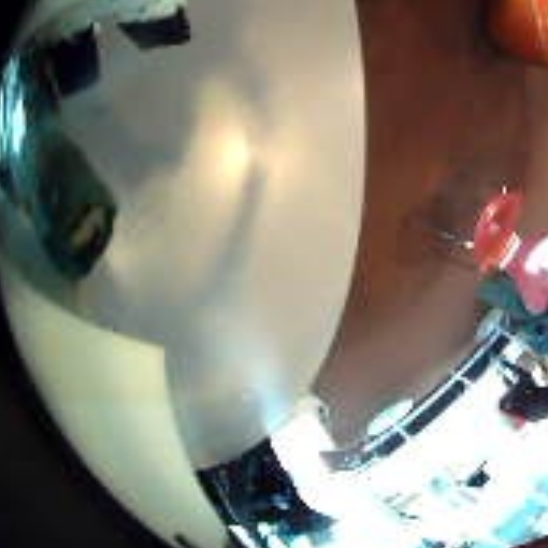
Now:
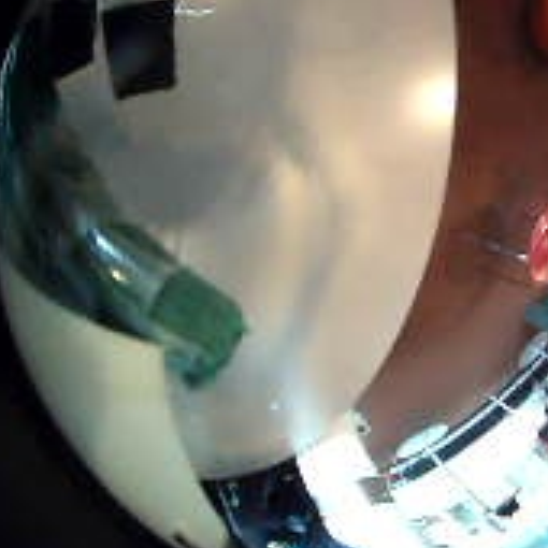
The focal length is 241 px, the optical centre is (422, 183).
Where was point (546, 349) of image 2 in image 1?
[501, 324]
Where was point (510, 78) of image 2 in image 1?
[464, 70]
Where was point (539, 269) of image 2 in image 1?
[486, 252]
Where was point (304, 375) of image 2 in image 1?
[260, 362]
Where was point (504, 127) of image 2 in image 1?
[455, 118]
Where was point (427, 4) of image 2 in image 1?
[332, 73]
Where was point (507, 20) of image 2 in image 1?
[465, 12]
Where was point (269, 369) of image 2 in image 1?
[233, 359]
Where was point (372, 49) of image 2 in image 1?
[283, 125]
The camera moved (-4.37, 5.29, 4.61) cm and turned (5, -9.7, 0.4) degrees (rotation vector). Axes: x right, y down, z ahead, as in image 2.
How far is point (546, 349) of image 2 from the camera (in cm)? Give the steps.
Match in image 1: (501, 324)
Lens distortion: too large to triangulate
Estimated depth ≈ 256.5 cm
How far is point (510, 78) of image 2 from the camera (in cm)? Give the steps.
Match in image 1: (464, 70)
Lens distortion: too large to triangulate
Estimated depth ≈ 125.5 cm
